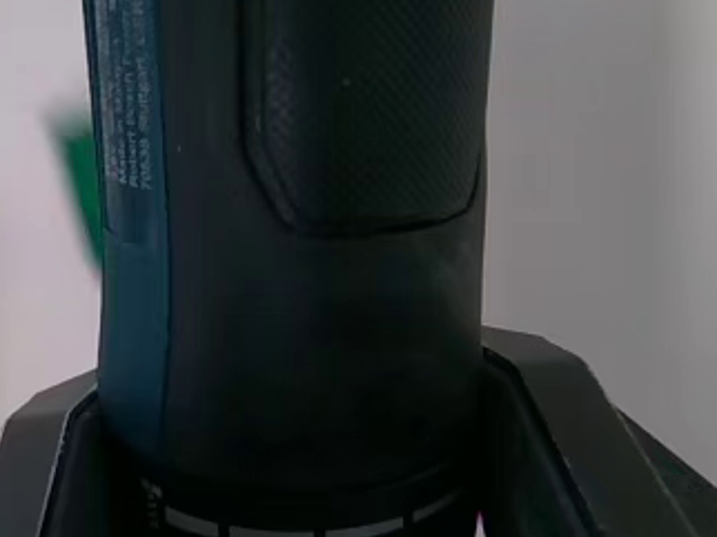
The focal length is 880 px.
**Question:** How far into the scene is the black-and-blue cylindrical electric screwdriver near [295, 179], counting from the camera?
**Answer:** 68 millimetres.

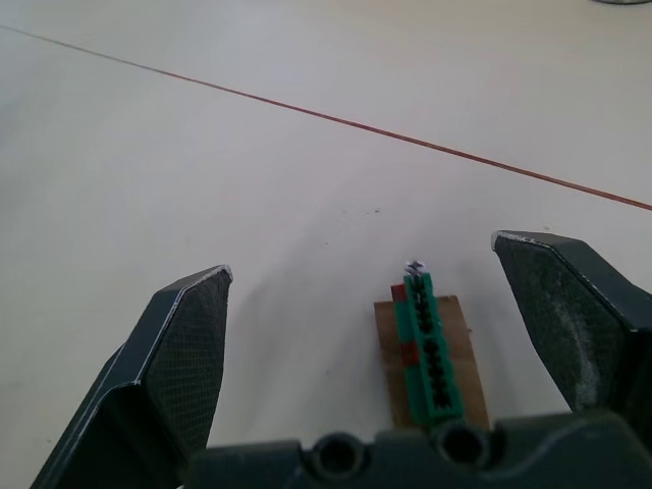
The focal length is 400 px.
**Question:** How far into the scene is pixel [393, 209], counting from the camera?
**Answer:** 155 millimetres.

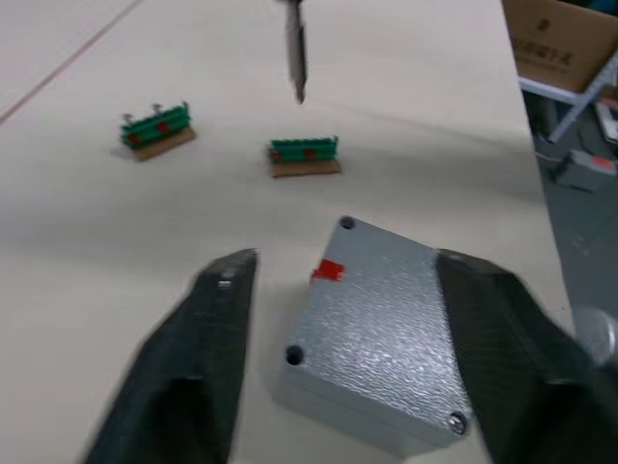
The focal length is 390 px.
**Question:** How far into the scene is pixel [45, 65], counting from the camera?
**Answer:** 282 millimetres.

